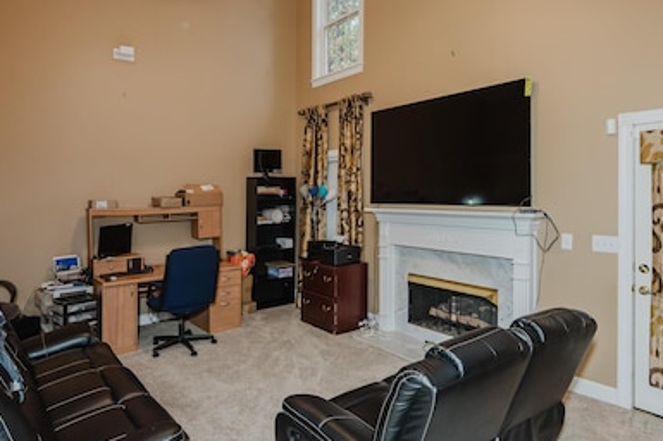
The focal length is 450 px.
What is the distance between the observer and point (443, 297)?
4.99 meters

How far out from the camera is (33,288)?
15.0 feet

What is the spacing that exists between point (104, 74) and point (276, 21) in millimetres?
2575

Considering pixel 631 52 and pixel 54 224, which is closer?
pixel 631 52

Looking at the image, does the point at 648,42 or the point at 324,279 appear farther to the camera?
the point at 324,279

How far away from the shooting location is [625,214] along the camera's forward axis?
3.36 metres

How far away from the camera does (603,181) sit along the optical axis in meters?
3.46

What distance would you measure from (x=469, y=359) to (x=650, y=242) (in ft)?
7.58

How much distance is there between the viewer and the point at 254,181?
19.3ft

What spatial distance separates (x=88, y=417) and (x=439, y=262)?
3.52 metres

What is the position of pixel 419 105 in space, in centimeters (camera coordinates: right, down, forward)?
(89, -120, 459)

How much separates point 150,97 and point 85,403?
3.88 meters

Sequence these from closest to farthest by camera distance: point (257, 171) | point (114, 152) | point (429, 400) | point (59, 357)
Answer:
1. point (429, 400)
2. point (59, 357)
3. point (114, 152)
4. point (257, 171)

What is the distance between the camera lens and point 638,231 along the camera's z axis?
3.34m

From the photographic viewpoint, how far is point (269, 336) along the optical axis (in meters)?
4.94

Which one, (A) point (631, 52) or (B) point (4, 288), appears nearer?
(A) point (631, 52)

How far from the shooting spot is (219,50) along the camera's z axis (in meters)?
5.75

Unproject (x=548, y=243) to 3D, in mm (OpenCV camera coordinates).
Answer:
(1790, 176, 3819)

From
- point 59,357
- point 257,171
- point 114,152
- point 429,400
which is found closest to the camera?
point 429,400

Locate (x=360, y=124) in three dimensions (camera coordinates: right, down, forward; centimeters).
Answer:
(35, -119, 542)

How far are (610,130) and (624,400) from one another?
198 cm

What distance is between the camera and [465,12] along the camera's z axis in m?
4.28

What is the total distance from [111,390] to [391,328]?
3.23 meters
